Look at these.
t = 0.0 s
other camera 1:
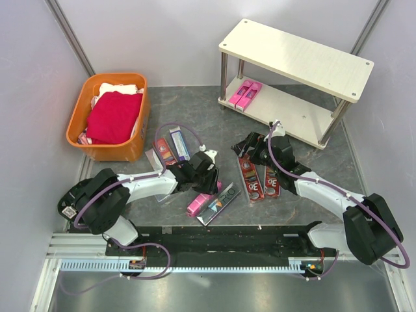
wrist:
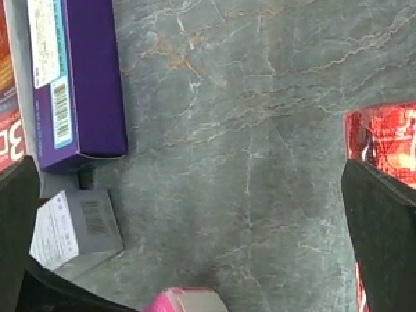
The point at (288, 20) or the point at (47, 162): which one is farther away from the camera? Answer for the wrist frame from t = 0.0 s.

the point at (47, 162)

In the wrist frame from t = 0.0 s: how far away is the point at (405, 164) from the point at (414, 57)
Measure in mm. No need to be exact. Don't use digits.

sixty-five millimetres

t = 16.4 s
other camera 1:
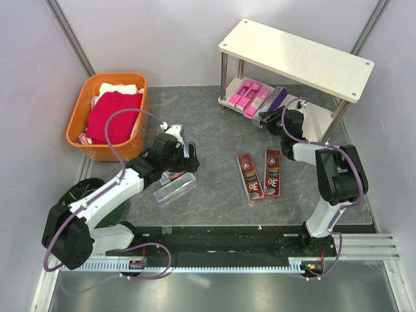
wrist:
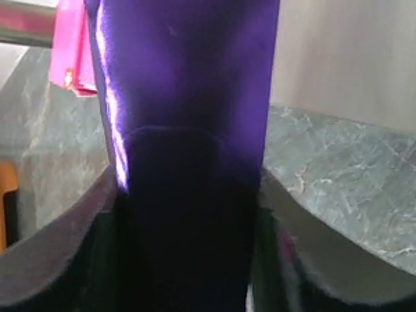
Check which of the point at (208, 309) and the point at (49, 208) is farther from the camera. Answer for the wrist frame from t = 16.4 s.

the point at (49, 208)

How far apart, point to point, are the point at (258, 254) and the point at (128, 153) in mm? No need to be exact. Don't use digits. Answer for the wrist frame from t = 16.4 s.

thirty-six millimetres

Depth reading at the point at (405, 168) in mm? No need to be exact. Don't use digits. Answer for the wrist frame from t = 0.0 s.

two hundred six millimetres

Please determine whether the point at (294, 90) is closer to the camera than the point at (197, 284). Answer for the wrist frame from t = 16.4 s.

no

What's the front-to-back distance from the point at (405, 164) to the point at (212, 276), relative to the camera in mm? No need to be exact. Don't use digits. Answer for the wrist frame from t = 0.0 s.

one hundred ten millimetres

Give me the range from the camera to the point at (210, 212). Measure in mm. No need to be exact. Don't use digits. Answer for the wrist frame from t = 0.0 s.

three hundred eighteen millimetres

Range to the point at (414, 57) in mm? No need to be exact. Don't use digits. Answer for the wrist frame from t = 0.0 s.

two hundred forty-four millimetres

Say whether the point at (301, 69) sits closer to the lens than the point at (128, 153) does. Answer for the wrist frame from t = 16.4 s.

no

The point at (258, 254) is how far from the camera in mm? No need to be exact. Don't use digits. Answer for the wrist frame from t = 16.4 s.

one hundred twenty millimetres

